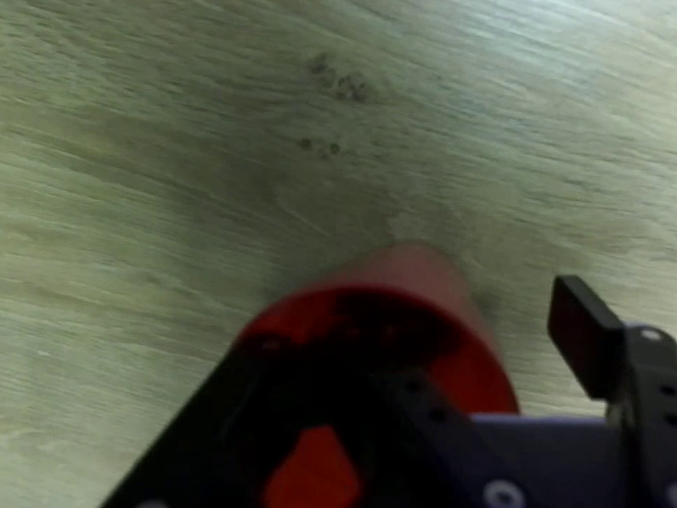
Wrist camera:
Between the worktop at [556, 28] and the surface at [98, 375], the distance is 246 mm.
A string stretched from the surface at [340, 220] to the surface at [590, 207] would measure 100 mm.
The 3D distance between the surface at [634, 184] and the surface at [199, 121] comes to 172 mm.
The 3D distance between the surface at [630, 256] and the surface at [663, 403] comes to 138 mm.
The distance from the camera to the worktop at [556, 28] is 182 mm.
